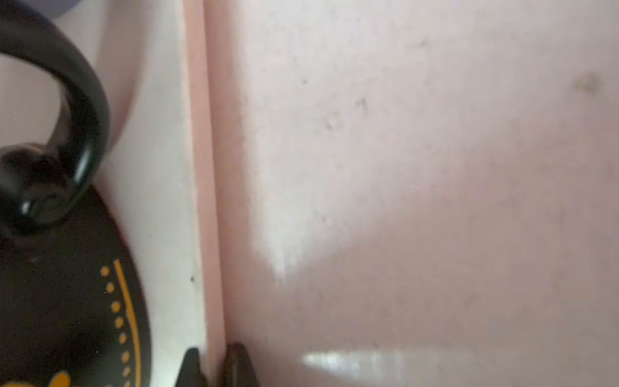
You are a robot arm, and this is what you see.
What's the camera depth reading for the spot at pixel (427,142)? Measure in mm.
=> 71 mm.
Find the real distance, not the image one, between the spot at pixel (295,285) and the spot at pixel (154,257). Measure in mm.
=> 42 mm.
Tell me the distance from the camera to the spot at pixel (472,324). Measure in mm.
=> 77 mm.
